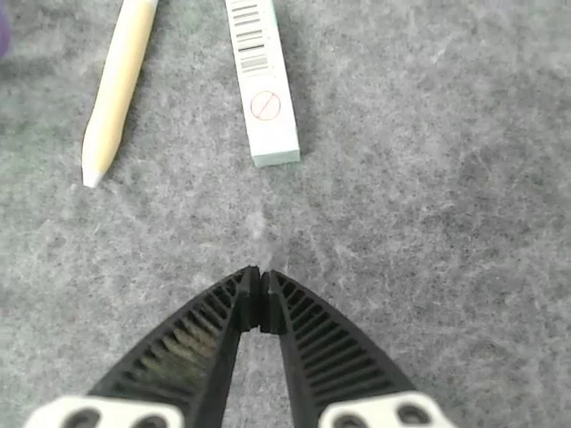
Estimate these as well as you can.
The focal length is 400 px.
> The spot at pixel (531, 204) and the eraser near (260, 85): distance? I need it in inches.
Approximately 4.0 in.
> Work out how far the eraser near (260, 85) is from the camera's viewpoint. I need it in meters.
Roughly 0.133 m.
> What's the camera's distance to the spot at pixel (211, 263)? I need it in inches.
Close to 5.4 in.
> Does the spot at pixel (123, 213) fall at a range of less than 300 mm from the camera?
Yes
